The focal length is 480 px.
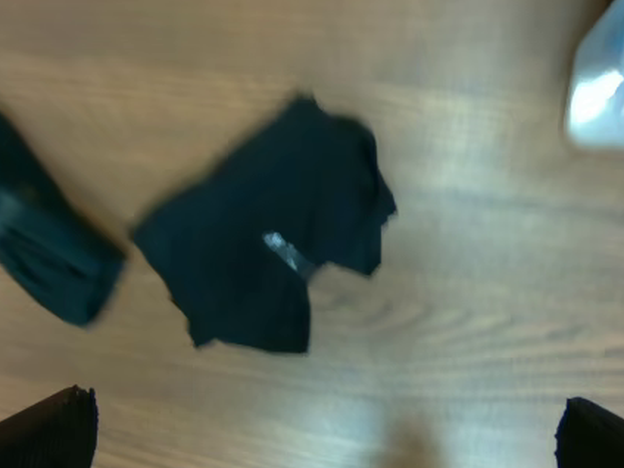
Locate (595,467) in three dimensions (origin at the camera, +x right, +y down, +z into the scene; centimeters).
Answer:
(4.9, 4.0, 7.9)

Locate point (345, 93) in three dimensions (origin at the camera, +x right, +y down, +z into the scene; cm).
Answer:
(2.5, -10.7, 36.6)

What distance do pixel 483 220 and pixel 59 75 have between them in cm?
36.4

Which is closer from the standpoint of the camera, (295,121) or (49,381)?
(295,121)

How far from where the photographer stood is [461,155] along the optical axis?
1.163 ft

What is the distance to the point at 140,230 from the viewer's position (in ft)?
1.308

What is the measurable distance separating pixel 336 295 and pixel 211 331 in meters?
0.110

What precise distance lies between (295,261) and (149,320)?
141 mm

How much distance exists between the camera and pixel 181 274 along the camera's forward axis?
1.297 feet

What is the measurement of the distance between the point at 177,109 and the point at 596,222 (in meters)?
0.333

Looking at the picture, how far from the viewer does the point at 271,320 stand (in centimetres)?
38.8

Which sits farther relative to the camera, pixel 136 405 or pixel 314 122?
pixel 136 405

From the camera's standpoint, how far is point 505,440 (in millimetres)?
367

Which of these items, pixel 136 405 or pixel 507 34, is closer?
pixel 507 34

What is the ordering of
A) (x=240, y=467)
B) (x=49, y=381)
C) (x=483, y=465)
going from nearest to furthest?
(x=483, y=465)
(x=240, y=467)
(x=49, y=381)

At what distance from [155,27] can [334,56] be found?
0.483 ft

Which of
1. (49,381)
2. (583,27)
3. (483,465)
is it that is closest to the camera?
(583,27)

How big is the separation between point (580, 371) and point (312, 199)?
0.242 metres

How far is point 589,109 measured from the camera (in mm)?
301

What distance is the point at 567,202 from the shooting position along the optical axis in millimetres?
344

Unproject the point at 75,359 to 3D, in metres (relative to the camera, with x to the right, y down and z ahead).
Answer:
(-0.211, 0.113, 0.429)

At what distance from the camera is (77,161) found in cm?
41.1

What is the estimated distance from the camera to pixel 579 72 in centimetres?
32.7
